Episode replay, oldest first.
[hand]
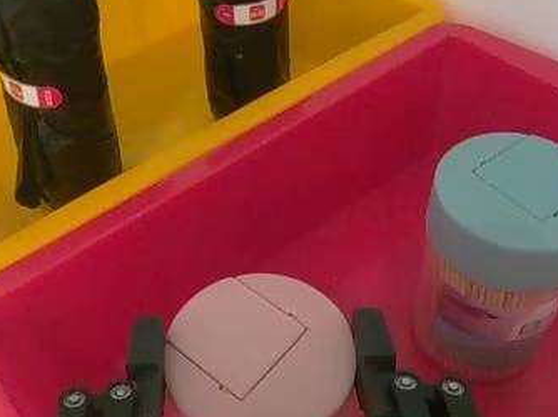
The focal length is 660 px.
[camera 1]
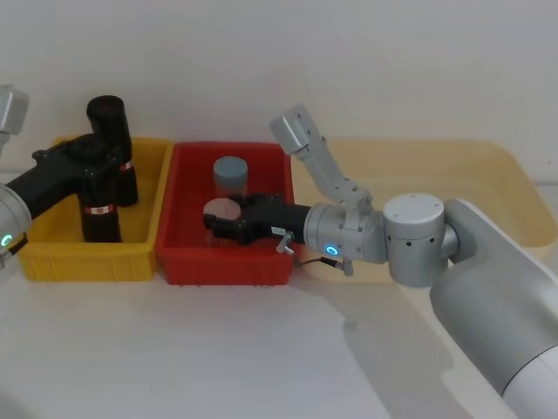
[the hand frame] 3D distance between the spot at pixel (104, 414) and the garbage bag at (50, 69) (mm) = 153
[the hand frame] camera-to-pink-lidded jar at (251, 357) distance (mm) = 164
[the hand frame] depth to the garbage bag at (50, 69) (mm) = 249
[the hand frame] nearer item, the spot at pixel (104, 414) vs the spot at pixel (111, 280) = spot at pixel (104, 414)
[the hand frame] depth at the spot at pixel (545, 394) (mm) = 244
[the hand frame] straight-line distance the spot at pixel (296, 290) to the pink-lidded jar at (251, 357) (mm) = 22
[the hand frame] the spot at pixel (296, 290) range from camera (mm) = 174
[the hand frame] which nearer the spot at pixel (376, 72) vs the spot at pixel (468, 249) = spot at pixel (468, 249)
